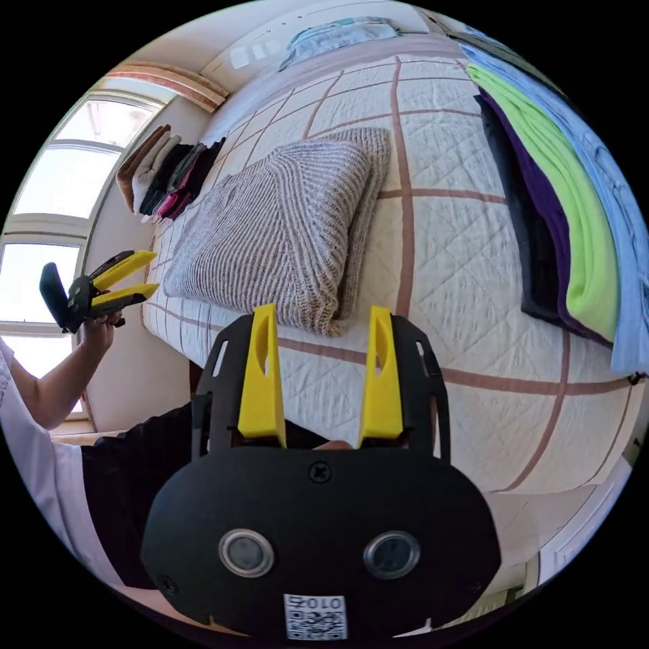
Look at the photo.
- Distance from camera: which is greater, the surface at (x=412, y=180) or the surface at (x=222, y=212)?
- My answer is the surface at (x=222, y=212).
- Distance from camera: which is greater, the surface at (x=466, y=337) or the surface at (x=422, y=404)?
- My answer is the surface at (x=466, y=337).
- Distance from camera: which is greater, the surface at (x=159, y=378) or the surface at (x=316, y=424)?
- My answer is the surface at (x=159, y=378).
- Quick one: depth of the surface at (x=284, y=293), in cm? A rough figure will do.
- 17 centimeters or so.
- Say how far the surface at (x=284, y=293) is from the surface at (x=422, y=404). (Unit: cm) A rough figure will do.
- About 14 centimeters.
